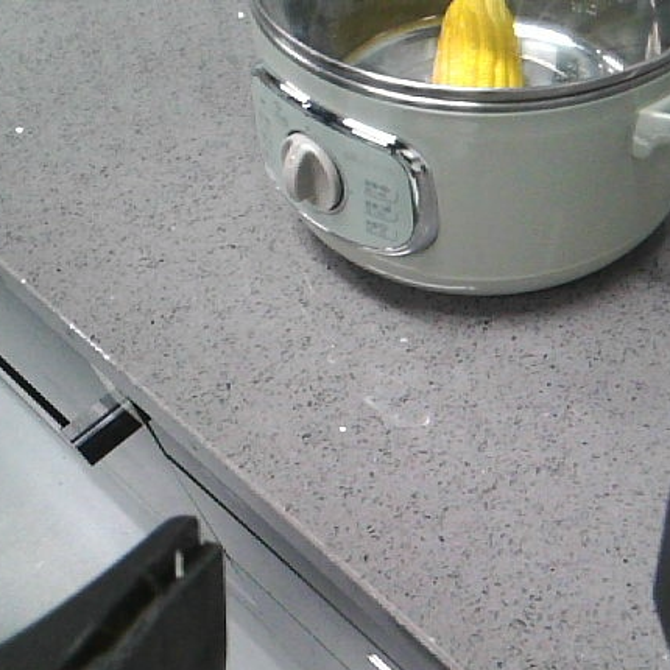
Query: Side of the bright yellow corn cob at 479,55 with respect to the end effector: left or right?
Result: right
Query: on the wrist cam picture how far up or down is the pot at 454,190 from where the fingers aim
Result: 2.0 centimetres up
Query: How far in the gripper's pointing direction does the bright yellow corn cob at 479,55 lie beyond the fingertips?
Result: 33.7 centimetres
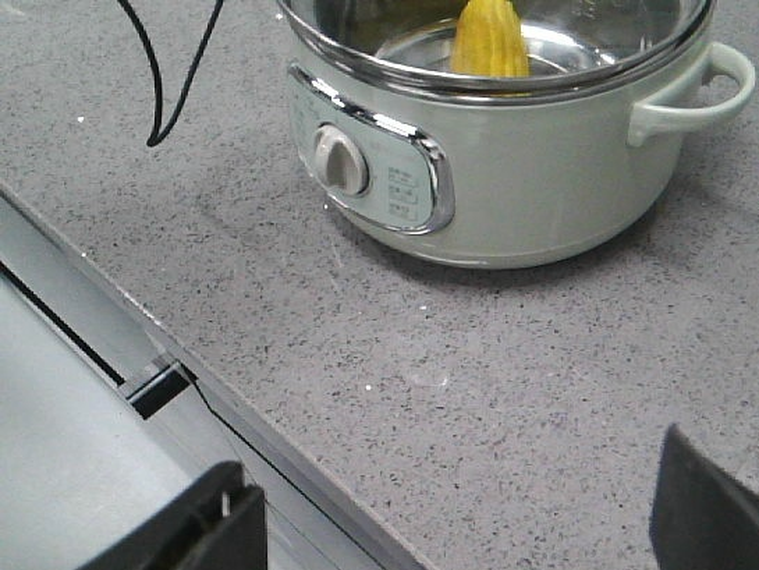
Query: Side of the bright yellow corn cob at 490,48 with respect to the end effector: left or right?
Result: right
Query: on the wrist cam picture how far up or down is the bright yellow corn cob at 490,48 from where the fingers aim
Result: 7.8 centimetres up
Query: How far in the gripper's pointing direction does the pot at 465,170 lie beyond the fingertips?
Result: 25.1 centimetres
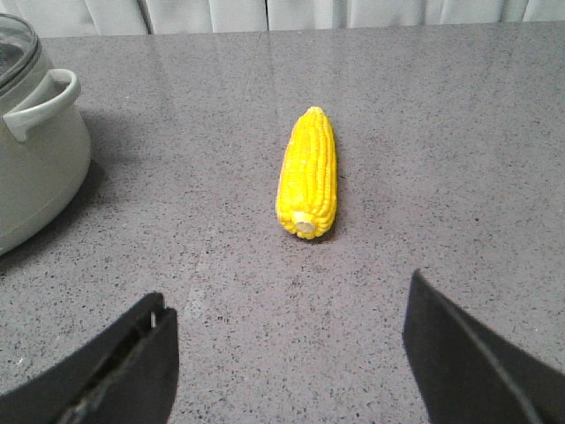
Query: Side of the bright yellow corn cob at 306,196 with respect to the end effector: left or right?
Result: right
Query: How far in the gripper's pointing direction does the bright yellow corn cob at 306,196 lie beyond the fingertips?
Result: 23.4 centimetres
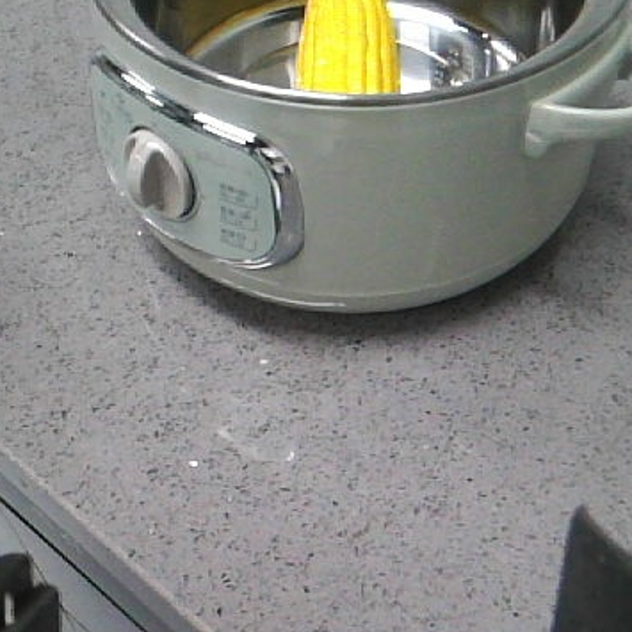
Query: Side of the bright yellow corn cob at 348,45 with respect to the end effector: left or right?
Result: right
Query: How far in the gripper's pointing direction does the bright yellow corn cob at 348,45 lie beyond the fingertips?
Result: 33.3 centimetres
